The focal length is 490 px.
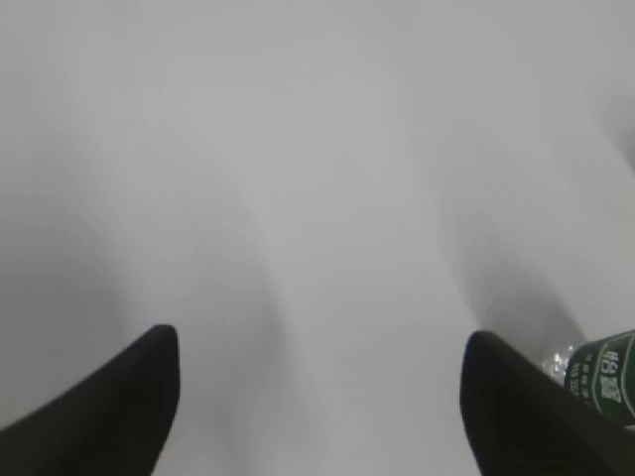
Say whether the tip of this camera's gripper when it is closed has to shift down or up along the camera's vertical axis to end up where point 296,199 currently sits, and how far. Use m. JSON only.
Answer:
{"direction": "up", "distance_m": 0.045}

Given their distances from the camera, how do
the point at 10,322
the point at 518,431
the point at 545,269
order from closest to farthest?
the point at 518,431 → the point at 10,322 → the point at 545,269

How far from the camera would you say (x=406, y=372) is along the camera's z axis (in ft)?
0.825

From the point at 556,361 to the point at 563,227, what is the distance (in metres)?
0.092

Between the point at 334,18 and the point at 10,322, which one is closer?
the point at 10,322

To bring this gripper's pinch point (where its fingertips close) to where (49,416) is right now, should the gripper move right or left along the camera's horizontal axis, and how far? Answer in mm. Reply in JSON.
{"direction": "left", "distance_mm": 45}

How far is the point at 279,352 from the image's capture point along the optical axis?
242 millimetres

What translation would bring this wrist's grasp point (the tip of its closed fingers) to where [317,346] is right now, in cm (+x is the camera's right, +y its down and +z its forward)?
(-0.3, 3.2, 12.7)

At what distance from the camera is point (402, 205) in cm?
30.2

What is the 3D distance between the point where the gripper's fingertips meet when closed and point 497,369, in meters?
0.040

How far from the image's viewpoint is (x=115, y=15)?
0.325 m

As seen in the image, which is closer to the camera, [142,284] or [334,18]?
[142,284]

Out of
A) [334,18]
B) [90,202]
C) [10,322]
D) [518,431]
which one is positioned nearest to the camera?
[518,431]

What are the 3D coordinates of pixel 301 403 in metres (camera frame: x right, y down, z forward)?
(-0.008, 0.086, 0.233)

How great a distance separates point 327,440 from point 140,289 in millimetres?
116

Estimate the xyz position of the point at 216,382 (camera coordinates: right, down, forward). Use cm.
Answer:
(-4.7, 7.5, 22.9)

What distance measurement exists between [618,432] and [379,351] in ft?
0.590

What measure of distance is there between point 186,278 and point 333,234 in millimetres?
86

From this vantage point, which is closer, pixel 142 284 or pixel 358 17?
pixel 142 284

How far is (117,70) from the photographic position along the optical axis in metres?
0.304

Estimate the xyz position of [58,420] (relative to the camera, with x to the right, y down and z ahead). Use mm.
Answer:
(-40, 31, 77)

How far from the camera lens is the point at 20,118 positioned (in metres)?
0.274

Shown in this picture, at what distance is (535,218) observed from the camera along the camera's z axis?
0.319 meters

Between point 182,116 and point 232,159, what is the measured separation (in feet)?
0.138

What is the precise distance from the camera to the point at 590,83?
40.0 centimetres

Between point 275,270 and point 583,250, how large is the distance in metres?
0.200

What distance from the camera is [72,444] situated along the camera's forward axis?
0.071 m
